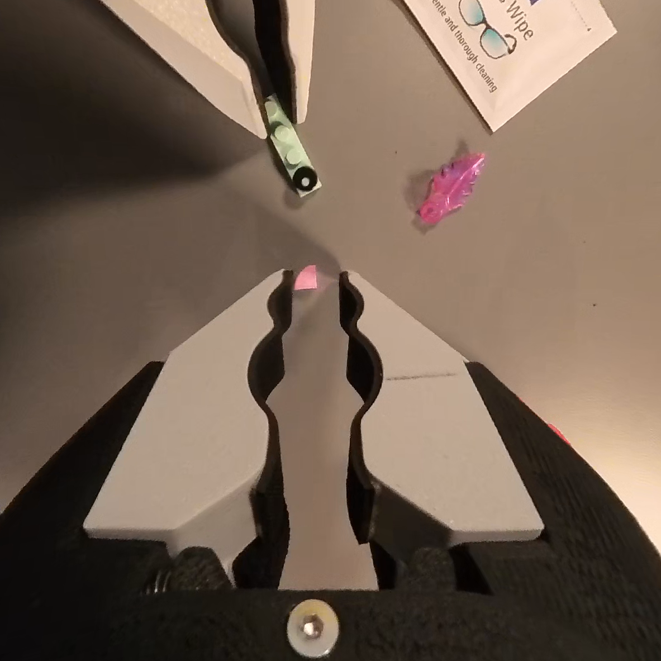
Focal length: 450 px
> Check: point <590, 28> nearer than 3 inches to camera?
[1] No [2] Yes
1
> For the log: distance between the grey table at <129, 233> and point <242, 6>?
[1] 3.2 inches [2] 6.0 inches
1
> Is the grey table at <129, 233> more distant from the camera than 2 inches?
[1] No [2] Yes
2
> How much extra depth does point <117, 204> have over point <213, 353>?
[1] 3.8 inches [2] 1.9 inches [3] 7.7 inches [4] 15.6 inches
2
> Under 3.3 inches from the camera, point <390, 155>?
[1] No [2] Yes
1
